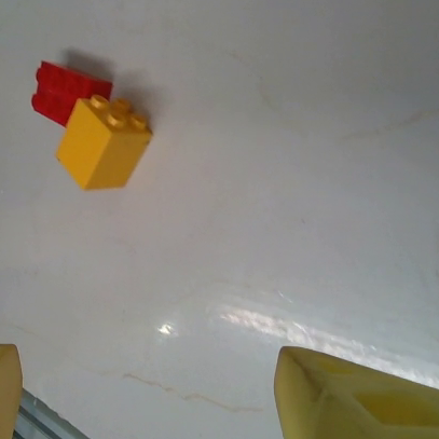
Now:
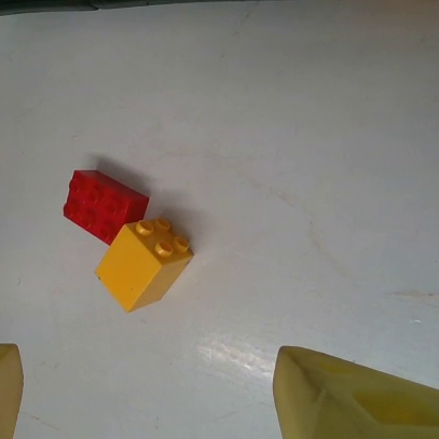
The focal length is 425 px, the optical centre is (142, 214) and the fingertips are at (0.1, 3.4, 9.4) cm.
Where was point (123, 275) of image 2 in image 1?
[79, 153]
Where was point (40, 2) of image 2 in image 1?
out of view
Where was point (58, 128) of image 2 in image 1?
[33, 29]
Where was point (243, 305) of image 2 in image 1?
[198, 179]
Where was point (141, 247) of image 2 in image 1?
[94, 118]
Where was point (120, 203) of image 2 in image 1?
[80, 83]
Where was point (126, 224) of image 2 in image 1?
[81, 99]
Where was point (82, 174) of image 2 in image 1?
[48, 63]
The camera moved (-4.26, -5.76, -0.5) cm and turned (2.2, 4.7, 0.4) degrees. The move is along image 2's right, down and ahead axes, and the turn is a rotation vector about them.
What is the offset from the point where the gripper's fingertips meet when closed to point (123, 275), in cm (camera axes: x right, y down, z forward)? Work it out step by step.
Match in image 1: (79, 153)
Lens distortion: small
Corrected for the turn = (79, 153) rotated by (-2.2, -4.7, -0.4) degrees = (43, 169)
Shift in y = 169 − 275 = -106 px
Pixels from centre = 169 − 214 = -45 px
Depth = (focal length × move down − pixels from centre × move ahead) ÷ shift = (425 × (-5.76) − (-45) × (-0.5)) ÷ (-106) = (-2448 − 22.5) ÷ (-106) = -2470.5 ÷ (-106) = 23.3 cm
Right of the camera = (x − centre x) × depth ÷ focal length = (123 − 142) × 23.3 ÷ 425 = -1.0 cm
Down from the camera = (y − centre y) × depth ÷ focal length = (275 − 214) × 23.3 ÷ 425 = 3.3 cm
Offset = (right, down, depth) − fingertips = (-1.0, 3.3, 23.3) − (0.1, 3.4, 9.4) = (-1.1, -0.1, 13.9) cm
Between the fingers? no
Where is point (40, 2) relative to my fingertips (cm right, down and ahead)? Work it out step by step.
Match in image 1: out of view, so can't triangulate
Depth by eye ≈ 25.1 cm
Right of the camera = (x − centre x) × depth ÷ focal length = (40 − 142) × 25.1 ÷ 425 = -6.0 cm
Down from the camera = (y − centre y) × depth ÷ focal length = (2 − 214) × 25.1 ÷ 425 = -12.5 cm
Offset = (right, down, depth) − fingertips = (-6.0, -12.5, 25.1) − (0.1, 3.4, 9.4) = (-6.1, -15.9, 15.7) cm
Between the fingers? no
